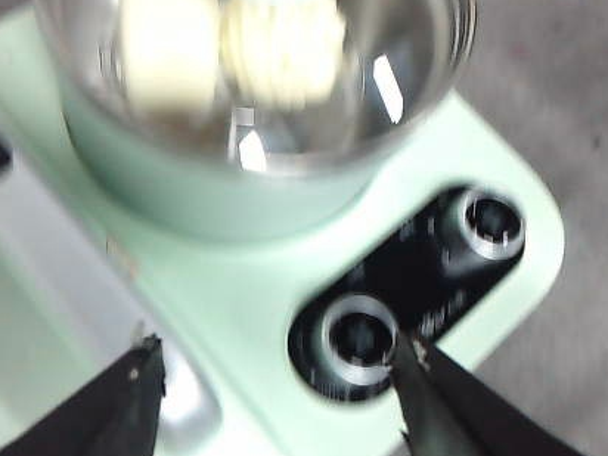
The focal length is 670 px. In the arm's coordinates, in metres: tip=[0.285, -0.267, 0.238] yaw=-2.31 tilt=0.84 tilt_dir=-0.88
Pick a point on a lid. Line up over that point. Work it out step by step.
Lid: pixel (198, 6)
Where the gripper would land: (233, 442)
Offset right in the image ~ -0.021 m
Offset up in the image ~ 0.148 m
Image right, in the arm's axes = (cos(yaw), sin(yaw)) = (cos(-2.31), sin(-2.31)) = (-0.674, -0.739)
Image up, in the arm's axes = (-sin(yaw), cos(yaw)) = (0.739, -0.674)
Move = offset right * image right + offset up * image up = -0.021 * (-0.674, -0.739) + 0.148 * (0.739, -0.674) = (0.124, -0.084) m
New position = tip + move = (0.285, -0.267) + (0.124, -0.084) = (0.409, -0.351) m
Distance to move = sqrt(0.124**2 + (-0.084)**2) = 0.150 m
Already lined up (within 0.02 m)? 0.150 >= 0.02, so no
